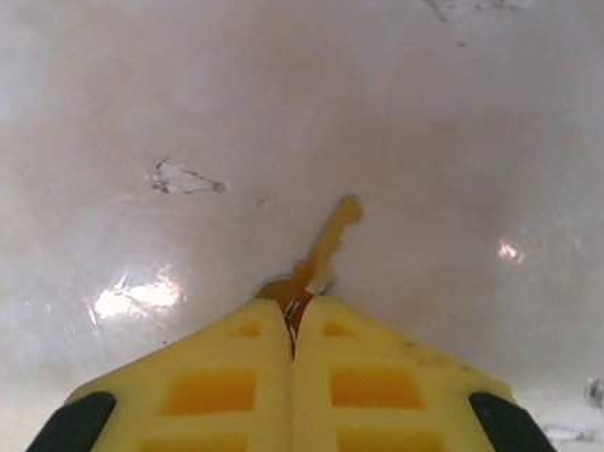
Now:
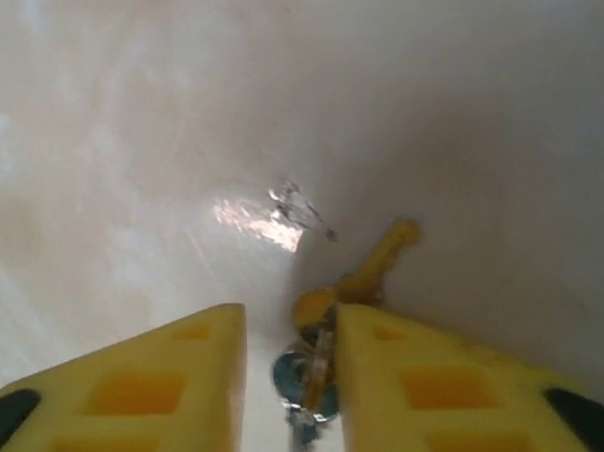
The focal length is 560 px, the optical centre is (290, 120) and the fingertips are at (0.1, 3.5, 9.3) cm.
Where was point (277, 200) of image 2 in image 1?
[152, 181]
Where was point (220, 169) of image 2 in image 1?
[82, 182]
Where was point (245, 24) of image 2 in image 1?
[42, 22]
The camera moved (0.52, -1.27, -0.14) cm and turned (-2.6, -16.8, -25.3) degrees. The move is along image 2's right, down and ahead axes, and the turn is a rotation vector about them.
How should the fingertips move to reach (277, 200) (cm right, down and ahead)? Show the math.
Same point in image 1: (152, 181)
Lens distortion: small
With the camera's turn undone = (152, 181) rotated by (2.6, 16.8, 25.3) degrees = (307, 127)
Shift in y = 127 − 200 = -73 px
Pixels from centre = 127 − 120 = 7 px
Depth = (focal length × move down − pixels from centre × move ahead) / shift = (560 × (-1.27) − 7 × (-0.14)) / (-73) = (-711.2 − (-0.98)) / (-73) = -710.22 / (-73) = 9.7 cm
Right of the camera = (x − centre x) × depth / focal length = (277 − 290) × 9.7 / 560 = -0.2 cm
Down from the camera = (y − centre y) × depth / focal length = (200 − 120) × 9.7 / 560 = 1.4 cm
From the fingertips = (right, down, depth) − fingertips = (-0.2, 1.4, 9.7) − (0.1, 3.5, 9.3) = (-0.3, -2.1, 0.4) cm
Between the fingers? maybe
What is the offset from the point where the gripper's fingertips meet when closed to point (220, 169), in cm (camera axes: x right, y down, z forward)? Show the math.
Same point in image 1: (82, 182)
Lens distortion: small
With the camera's turn undone = (82, 182) rotated by (2.6, 16.8, 25.3) degrees = (250, 100)
Shift in y = 100 − 169 = -69 px
Pixels from centre = 100 − 120 = -20 px
Depth = (focal length × move down − pixels from centre × move ahead) / shift = (560 × (-1.27) − (-20) × (-0.14)) / (-69) = (-711.2 − 2.8) / (-69) = -714 / (-69) = 10.3 cm
Right of the camera = (x − centre x) × depth / focal length = (220 − 290) × 10.3 / 560 = -1.3 cm
Down from the camera = (y − centre y) × depth / focal length = (169 − 120) × 10.3 / 560 = 0.9 cm
From the fingertips = (right, down, depth) − fingertips = (-1.3, 0.9, 10.3) − (0.1, 3.5, 9.3) = (-1.4, -2.6, 1.0) cm
Between the fingers? no
